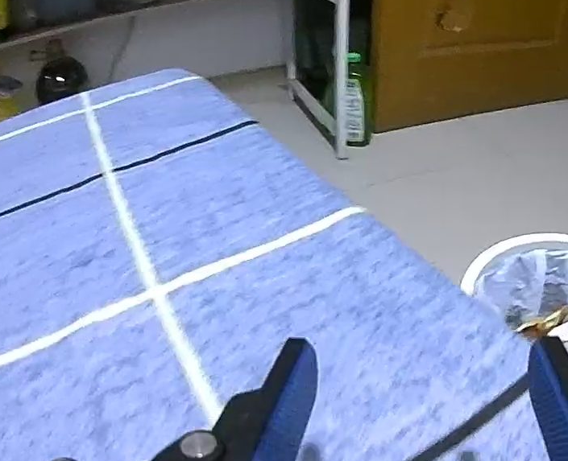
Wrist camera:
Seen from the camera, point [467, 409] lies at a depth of twenty centimetres.
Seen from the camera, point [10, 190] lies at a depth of thirty-eight centimetres.
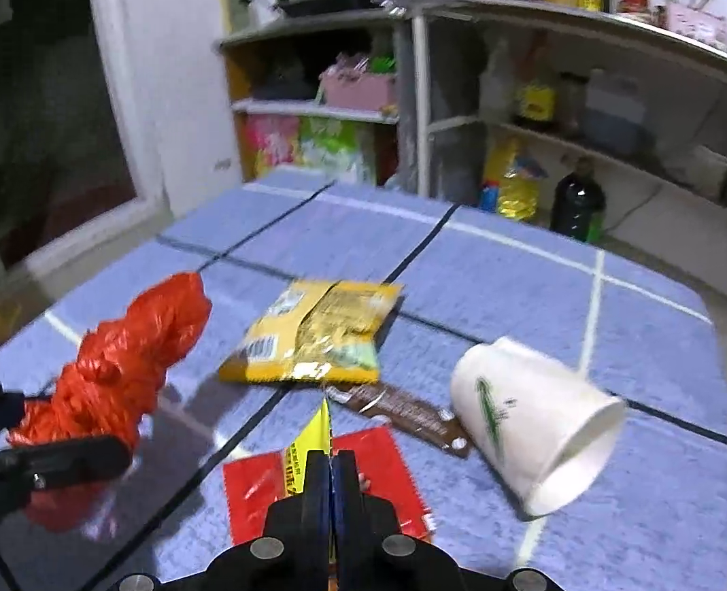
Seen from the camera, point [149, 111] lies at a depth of one hundred twelve centimetres.
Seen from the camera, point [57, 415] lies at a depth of thirteen centimetres.
